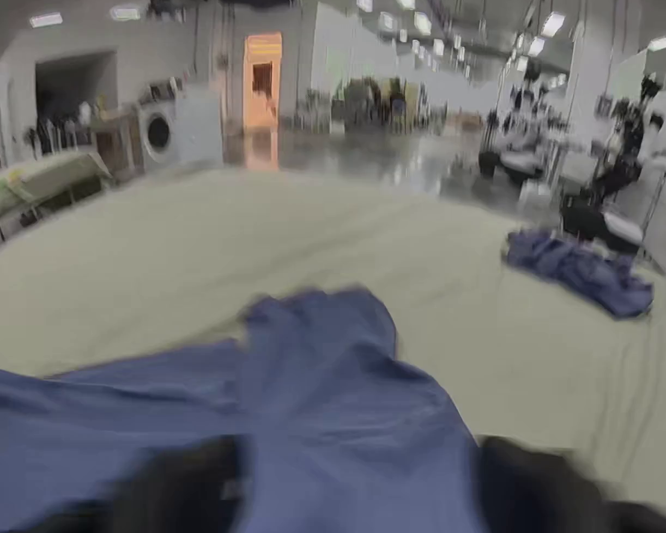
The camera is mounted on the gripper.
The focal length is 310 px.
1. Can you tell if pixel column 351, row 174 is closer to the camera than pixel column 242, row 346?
no
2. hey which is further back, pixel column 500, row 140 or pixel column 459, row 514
pixel column 500, row 140
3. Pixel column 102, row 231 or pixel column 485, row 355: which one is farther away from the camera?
pixel column 102, row 231
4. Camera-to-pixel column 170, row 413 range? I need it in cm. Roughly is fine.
22 centimeters
